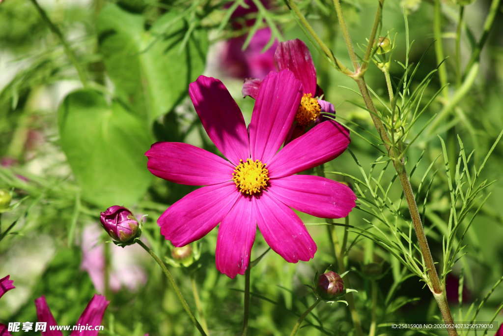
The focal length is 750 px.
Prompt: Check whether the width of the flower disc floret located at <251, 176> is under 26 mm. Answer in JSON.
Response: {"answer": true}

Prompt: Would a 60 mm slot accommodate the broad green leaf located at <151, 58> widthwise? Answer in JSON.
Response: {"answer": true}

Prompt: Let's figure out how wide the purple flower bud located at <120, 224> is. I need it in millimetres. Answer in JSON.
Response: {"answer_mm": 14}

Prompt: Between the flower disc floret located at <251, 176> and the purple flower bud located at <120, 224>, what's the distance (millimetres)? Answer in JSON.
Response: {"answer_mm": 50}

